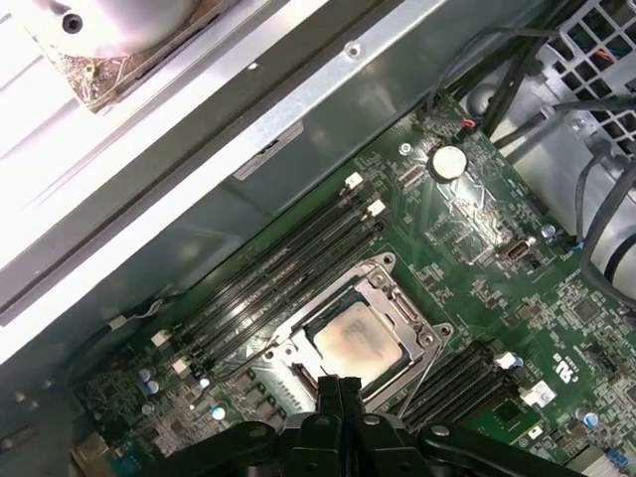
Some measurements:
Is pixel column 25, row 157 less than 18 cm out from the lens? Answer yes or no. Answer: no
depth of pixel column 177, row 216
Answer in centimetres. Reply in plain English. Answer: From the lens, pixel column 177, row 216 is about 9.9 cm away.
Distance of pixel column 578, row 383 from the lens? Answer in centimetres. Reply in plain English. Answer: From the lens, pixel column 578, row 383 is about 23.7 cm away.
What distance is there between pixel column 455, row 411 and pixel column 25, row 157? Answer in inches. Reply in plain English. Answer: Between pixel column 455, row 411 and pixel column 25, row 157, the distance is 13.3 in.
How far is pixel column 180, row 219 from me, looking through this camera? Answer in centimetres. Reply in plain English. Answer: Along the camera's viewing axis, pixel column 180, row 219 is 10.1 cm out.
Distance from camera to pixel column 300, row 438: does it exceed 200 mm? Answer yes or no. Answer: no
